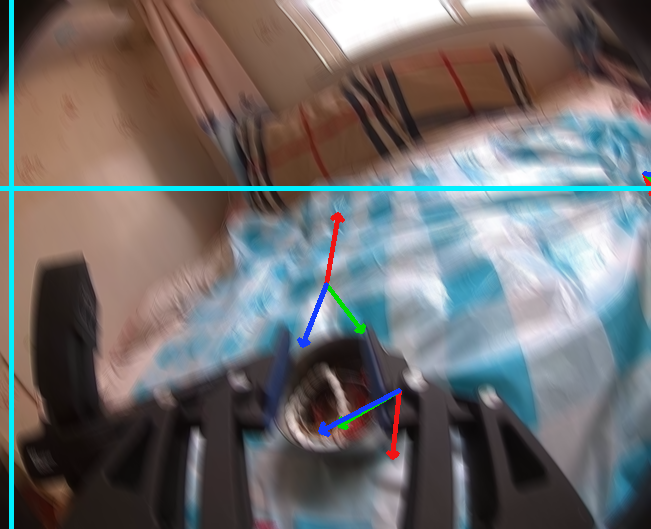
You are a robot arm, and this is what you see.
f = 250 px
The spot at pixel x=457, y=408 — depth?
6.6 centimeters
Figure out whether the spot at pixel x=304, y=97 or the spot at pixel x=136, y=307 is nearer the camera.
the spot at pixel x=136, y=307
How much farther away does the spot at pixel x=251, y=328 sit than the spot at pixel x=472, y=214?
7.7 centimeters
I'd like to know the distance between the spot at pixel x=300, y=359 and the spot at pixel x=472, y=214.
27.9 centimeters
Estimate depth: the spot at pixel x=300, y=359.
20.4 centimeters
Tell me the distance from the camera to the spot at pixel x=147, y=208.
80.1 centimeters
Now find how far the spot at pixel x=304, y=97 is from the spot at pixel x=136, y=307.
105.3 centimeters
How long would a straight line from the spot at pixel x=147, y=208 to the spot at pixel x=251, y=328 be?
82.8 centimeters
